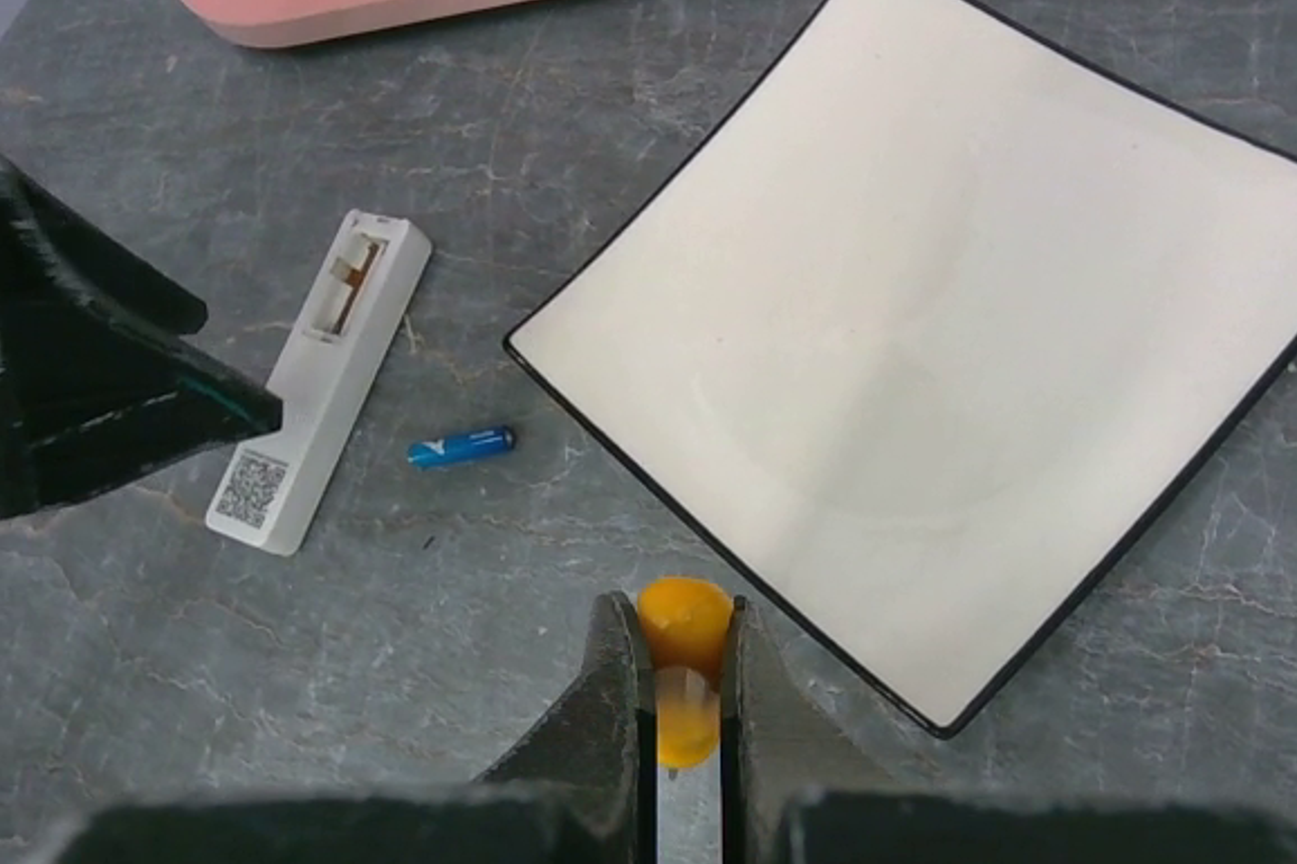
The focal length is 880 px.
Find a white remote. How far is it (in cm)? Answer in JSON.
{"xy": [277, 476], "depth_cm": 34.7}
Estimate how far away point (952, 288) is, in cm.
30.4
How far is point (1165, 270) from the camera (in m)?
0.284
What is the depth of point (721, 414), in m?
0.311
